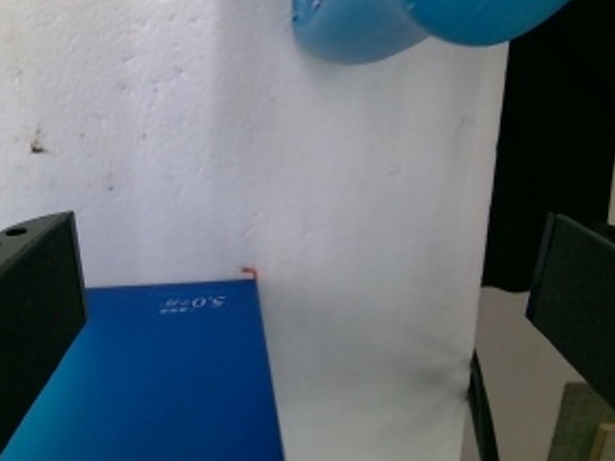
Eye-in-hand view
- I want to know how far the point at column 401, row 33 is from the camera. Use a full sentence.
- The estimated depth of the point at column 401, row 33 from the camera is 14.5 centimetres.
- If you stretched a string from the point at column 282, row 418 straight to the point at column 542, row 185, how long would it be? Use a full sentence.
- The estimated distance from the point at column 542, row 185 to the point at column 282, row 418 is 24.4 centimetres.
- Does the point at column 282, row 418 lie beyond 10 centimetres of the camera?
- yes
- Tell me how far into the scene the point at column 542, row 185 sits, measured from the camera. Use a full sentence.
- From the viewpoint of this photo, the point at column 542, row 185 is 34.8 centimetres away.
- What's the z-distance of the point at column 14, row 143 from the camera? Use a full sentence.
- In camera coordinates, the point at column 14, row 143 has a depth of 23.5 centimetres.
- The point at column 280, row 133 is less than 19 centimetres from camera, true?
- no
